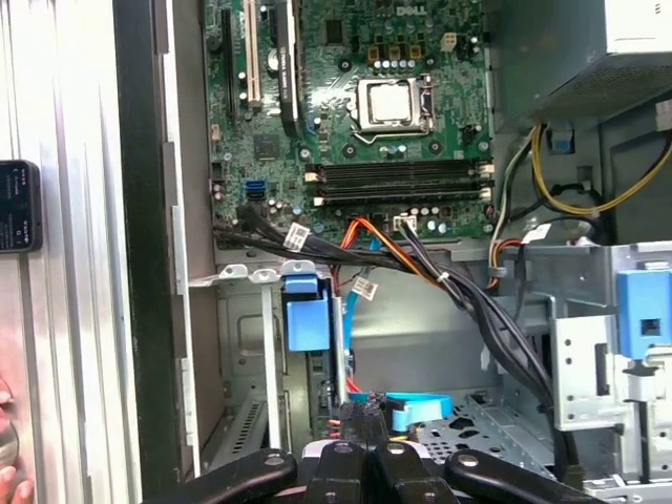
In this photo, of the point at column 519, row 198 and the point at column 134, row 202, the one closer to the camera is the point at column 134, row 202.
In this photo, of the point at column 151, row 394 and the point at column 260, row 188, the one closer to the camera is the point at column 151, row 394.
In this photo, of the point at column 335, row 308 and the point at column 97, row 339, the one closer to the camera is the point at column 335, row 308.
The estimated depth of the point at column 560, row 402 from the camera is 22.0 centimetres.
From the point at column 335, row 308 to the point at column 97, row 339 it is 25.9 centimetres.
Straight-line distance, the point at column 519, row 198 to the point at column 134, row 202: 31.6 centimetres.
